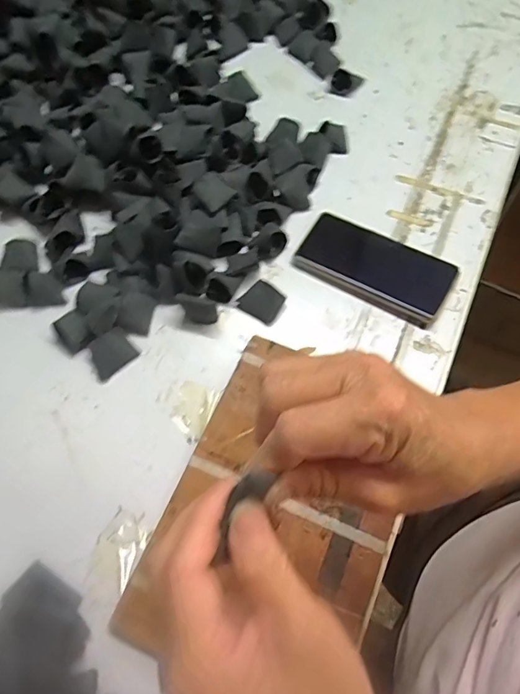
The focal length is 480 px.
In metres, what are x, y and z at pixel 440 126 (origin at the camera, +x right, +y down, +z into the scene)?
(0.227, -0.277, 0.601)

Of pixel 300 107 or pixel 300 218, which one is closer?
pixel 300 218

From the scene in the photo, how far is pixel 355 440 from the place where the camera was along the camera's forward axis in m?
0.182

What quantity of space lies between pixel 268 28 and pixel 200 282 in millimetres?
465

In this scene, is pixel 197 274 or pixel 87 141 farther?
pixel 87 141

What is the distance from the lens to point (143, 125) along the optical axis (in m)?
0.586

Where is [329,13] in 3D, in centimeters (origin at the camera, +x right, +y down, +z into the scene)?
(9.9, -47.7, 68.2)

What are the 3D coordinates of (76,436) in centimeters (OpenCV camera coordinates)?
(-17.2, 8.4, 44.7)

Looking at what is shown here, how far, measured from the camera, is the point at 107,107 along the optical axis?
1.960 feet

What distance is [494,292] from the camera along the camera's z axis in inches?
34.96

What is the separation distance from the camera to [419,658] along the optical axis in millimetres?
346

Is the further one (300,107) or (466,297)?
(300,107)

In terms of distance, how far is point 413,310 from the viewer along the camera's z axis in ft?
1.578

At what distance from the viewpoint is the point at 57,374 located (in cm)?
47.5

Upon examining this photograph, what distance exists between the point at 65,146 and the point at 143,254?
17.6cm

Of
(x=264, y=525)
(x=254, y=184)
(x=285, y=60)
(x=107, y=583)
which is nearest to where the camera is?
(x=264, y=525)

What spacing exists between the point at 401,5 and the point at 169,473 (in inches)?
28.50

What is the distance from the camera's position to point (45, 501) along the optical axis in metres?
0.424

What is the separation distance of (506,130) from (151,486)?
0.590m

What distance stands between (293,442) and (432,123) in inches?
22.21

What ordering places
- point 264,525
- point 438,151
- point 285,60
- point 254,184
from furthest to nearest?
point 285,60 > point 438,151 > point 254,184 > point 264,525

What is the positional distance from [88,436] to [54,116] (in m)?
0.422

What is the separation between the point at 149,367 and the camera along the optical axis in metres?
0.474
